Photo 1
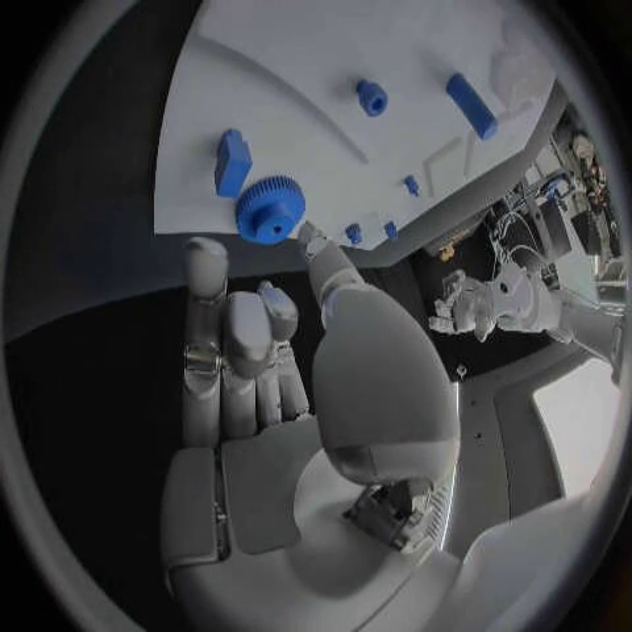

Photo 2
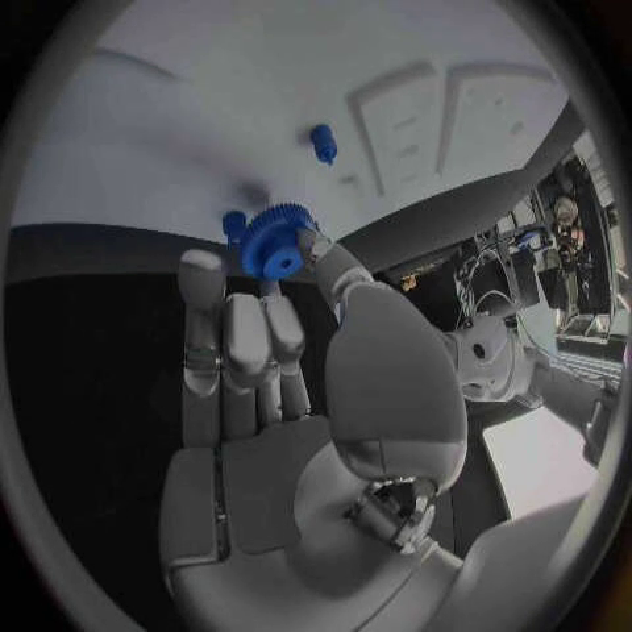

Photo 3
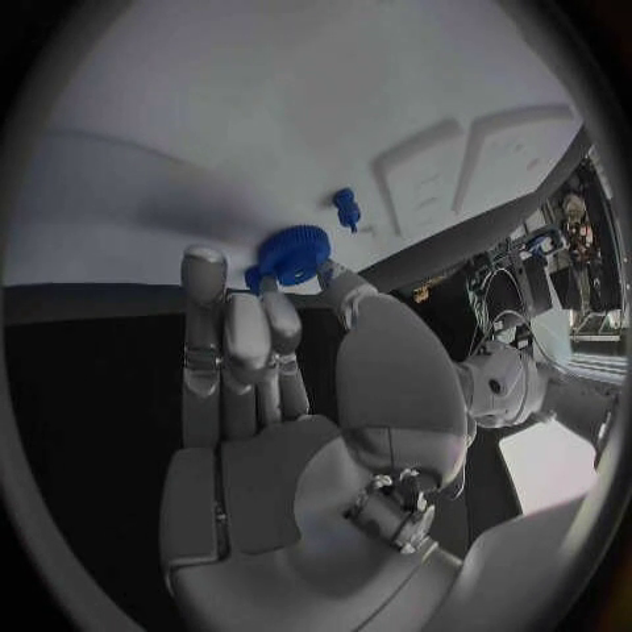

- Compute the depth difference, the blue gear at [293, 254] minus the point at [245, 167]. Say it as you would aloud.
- six centimetres
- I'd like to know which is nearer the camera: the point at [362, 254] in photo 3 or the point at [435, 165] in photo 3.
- the point at [435, 165] in photo 3
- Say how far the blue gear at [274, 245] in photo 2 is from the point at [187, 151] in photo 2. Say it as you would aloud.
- seven centimetres
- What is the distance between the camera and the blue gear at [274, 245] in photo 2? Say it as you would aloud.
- eleven centimetres
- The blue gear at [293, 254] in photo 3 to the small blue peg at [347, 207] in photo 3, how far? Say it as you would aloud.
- five centimetres
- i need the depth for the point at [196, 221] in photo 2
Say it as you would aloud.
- thirteen centimetres
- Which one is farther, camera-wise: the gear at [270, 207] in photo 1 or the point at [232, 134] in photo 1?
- the gear at [270, 207] in photo 1
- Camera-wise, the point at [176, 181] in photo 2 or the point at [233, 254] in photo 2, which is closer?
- the point at [176, 181] in photo 2
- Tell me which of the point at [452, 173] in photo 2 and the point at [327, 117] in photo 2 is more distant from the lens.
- the point at [452, 173] in photo 2
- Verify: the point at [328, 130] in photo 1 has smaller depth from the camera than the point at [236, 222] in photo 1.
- yep
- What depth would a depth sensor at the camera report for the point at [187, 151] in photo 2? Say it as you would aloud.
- seven centimetres
